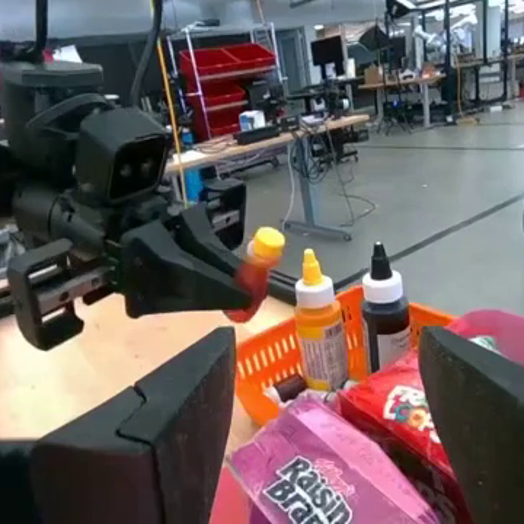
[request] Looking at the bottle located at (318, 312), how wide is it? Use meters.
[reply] 0.033 meters
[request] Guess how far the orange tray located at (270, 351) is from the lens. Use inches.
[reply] 14.4 inches
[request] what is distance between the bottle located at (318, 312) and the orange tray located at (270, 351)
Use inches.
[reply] 2.3 inches
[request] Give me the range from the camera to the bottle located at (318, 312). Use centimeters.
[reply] 33.5 centimeters
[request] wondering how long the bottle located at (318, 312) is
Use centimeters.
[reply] 10.8 centimeters
